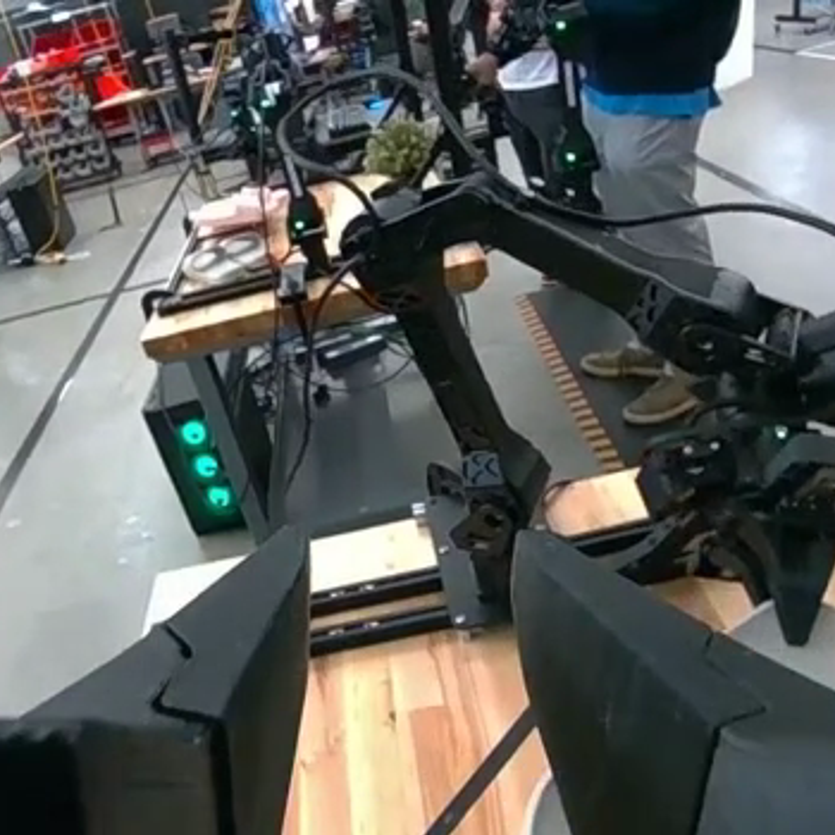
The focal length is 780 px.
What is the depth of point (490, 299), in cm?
381.0
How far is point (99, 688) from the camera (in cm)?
6.2
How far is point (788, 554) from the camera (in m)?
0.52
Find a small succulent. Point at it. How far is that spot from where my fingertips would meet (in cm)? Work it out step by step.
Where the fingertips would meet: at (427, 571), depth ≈ 11.0 cm
Small succulent: at (401, 144), depth ≈ 208.2 cm
Forward = object depth − fingertip depth = 208.2 − 11.0 = 197.2 cm
Right of the fingertips ≈ 11.5 cm
Down from the fingertips ≈ -80.7 cm
Total distance = √(forward² + right² + down²) = √(197.2² + 11.5² + (-80.7)²) = 213.4 cm
